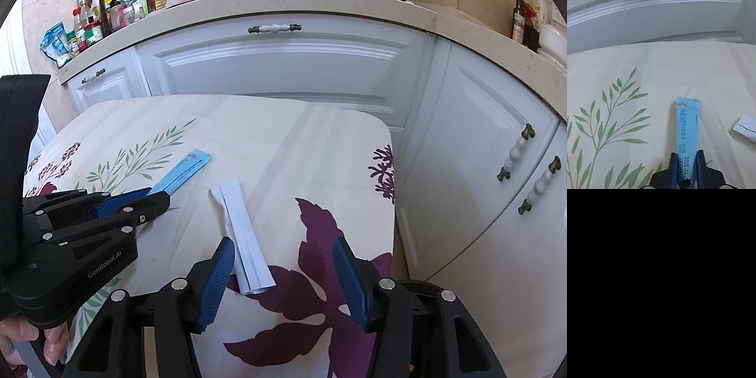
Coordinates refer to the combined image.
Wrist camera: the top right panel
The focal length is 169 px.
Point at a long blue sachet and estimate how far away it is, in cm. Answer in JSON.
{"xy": [687, 129], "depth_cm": 13.4}
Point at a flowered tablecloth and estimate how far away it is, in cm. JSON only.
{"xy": [601, 85], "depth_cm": 18.3}
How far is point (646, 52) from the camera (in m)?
0.230
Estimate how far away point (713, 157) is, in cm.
12.9
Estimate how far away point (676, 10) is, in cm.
42.5
